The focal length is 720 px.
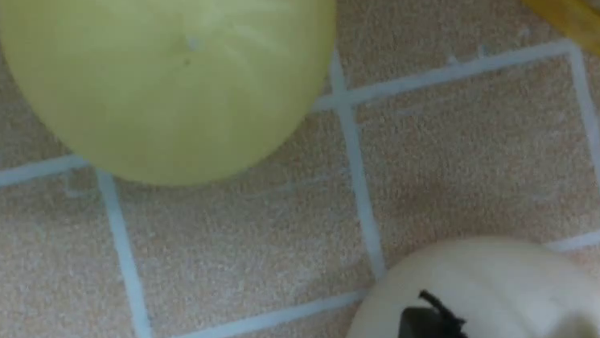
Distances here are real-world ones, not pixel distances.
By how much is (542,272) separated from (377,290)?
1.08 inches

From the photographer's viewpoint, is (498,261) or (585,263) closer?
(498,261)

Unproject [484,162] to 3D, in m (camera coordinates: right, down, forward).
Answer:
(0.036, -0.001, 0.147)

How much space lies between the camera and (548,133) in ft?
0.489

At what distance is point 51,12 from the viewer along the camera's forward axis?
0.103 meters

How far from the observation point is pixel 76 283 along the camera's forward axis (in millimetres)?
136

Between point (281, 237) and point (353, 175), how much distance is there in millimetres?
19

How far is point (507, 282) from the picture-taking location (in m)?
0.121

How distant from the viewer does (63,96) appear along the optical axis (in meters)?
0.107

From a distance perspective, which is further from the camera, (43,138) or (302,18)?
(43,138)

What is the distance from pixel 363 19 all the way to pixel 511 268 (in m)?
0.054

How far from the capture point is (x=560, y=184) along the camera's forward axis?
0.492ft

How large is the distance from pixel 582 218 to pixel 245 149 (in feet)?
0.250

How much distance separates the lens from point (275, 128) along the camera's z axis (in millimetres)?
114

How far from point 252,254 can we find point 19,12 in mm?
62

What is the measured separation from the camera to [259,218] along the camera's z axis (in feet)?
0.461

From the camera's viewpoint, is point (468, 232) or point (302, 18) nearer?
point (302, 18)

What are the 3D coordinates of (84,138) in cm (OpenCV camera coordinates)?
(-3.4, -0.5, 11.1)

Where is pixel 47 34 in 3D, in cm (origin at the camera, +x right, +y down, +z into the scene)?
(-3.7, -2.0, 10.4)

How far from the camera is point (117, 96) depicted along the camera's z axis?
10.5cm

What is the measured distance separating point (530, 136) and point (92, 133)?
3.40 inches
